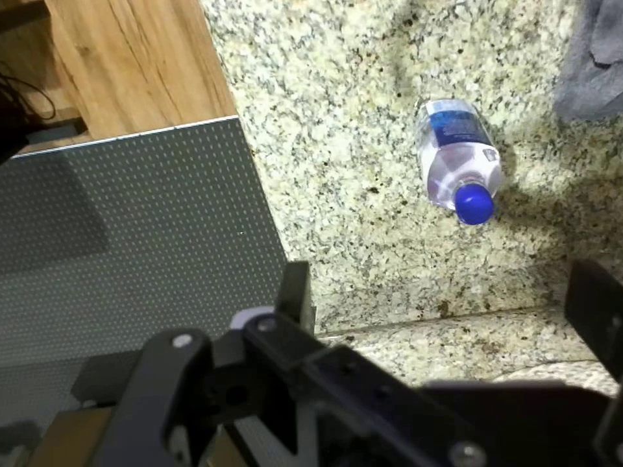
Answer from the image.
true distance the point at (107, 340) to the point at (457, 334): 1883 millimeters
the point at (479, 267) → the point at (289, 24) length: 385 millimeters
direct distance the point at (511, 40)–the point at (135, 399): 484 millimeters
